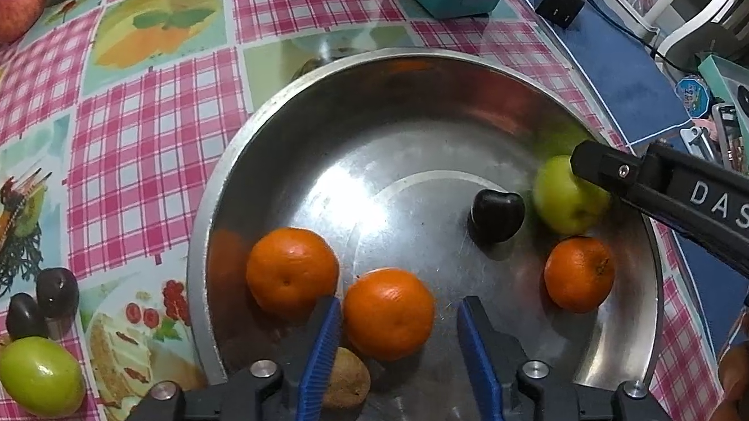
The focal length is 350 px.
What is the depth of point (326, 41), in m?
0.20
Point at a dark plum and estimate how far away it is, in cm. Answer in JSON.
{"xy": [497, 214], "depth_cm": 15.6}
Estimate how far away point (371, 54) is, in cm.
15.9
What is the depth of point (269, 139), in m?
0.14
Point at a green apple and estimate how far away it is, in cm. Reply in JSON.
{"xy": [564, 198], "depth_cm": 15.2}
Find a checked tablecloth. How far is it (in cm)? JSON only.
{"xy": [153, 131], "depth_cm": 15.3}
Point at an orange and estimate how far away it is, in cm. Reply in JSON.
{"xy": [388, 312], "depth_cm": 11.8}
